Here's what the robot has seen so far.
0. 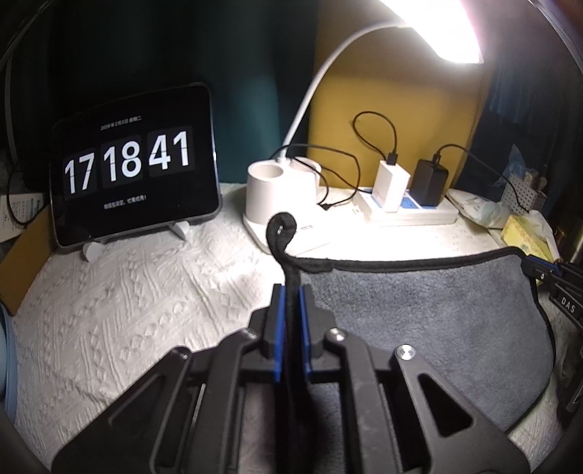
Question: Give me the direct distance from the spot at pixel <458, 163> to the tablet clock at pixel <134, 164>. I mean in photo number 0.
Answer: Roughly 516 millimetres in a straight line.

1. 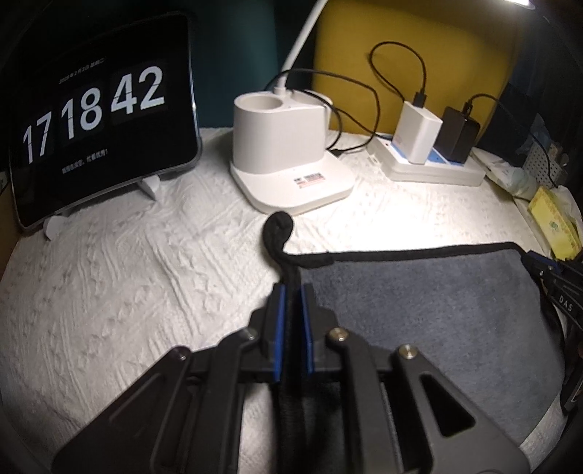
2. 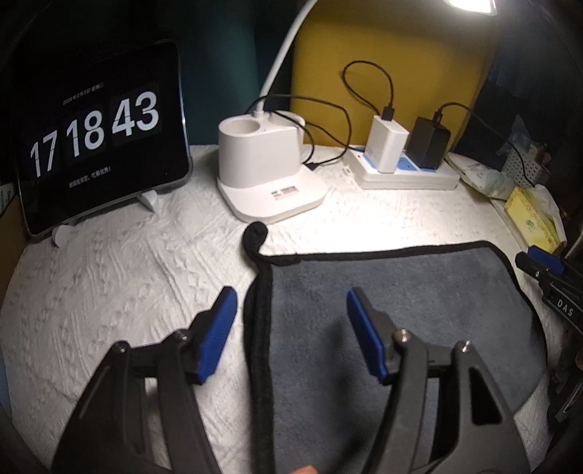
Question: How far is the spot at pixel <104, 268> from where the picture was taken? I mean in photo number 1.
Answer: Looks like 126 millimetres.

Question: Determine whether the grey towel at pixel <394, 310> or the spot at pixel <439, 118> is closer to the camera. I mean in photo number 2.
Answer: It looks like the grey towel at pixel <394, 310> is nearer.

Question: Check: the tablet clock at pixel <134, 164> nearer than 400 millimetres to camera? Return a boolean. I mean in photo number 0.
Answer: True

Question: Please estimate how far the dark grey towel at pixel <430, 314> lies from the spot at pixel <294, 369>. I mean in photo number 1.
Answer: It's about 96 millimetres.

